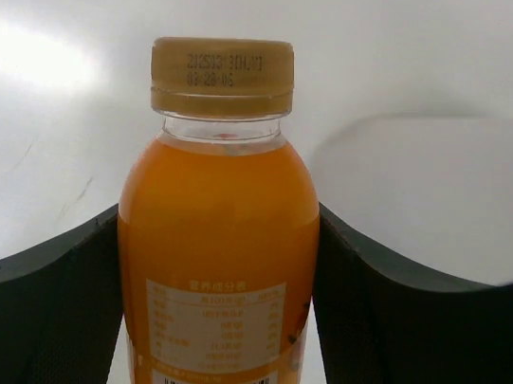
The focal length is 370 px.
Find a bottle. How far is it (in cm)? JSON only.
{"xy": [218, 208], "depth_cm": 9.1}
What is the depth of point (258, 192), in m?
0.094
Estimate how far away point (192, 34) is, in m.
0.296
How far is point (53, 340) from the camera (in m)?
0.079
